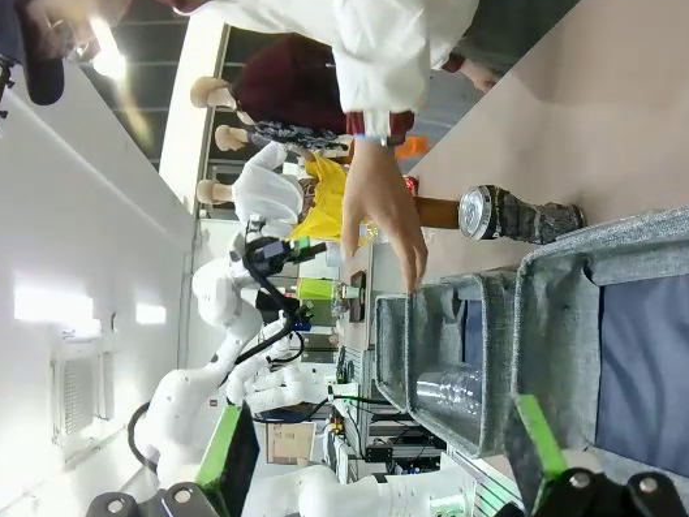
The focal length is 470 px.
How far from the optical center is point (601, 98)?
1.414ft

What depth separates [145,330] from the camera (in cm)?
397.0

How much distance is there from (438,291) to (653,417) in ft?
1.535

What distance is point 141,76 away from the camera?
434.8cm

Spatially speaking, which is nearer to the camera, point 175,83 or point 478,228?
point 478,228

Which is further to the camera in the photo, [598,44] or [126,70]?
[126,70]

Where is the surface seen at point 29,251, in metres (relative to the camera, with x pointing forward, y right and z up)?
(2.221, -1.751, 0.063)

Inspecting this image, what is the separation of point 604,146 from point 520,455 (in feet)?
1.383

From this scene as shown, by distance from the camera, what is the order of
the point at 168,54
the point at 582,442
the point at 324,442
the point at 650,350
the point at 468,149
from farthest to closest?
the point at 168,54 > the point at 324,442 > the point at 468,149 > the point at 582,442 > the point at 650,350

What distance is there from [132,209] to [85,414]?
1766mm

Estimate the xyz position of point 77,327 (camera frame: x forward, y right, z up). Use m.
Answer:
(2.758, -1.768, -0.428)

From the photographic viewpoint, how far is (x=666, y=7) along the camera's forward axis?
316mm

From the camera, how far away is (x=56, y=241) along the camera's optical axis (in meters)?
2.524

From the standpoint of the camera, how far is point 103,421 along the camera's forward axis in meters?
2.984

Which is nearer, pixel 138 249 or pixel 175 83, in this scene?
pixel 138 249

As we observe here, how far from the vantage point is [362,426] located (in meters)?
2.312

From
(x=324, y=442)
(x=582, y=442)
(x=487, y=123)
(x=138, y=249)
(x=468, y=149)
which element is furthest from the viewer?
(x=138, y=249)

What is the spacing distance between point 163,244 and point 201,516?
475.3cm

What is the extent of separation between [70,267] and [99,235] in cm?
47.1

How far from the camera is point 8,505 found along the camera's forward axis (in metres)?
1.700

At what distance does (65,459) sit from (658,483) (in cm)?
314.4

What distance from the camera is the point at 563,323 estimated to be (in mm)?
442

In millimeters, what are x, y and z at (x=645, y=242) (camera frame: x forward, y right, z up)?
(309, 228, 15)
